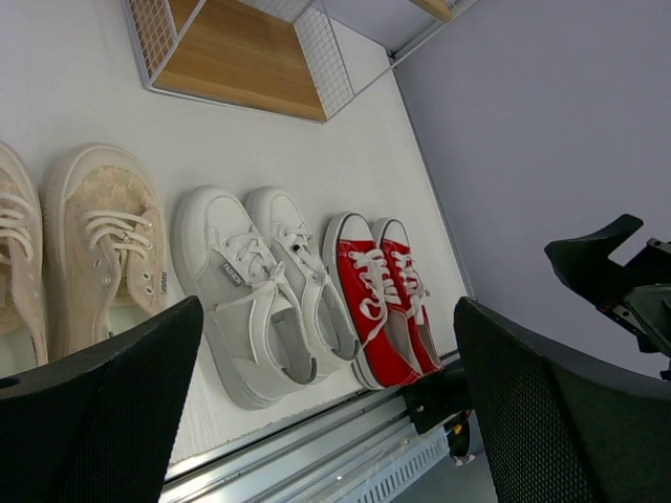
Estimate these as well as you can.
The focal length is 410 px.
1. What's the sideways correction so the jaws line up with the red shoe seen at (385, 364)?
0.068 m to the right.
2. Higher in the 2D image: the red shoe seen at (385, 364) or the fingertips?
The fingertips are higher in the 2D image.
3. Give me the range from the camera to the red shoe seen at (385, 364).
0.532 m from the camera.
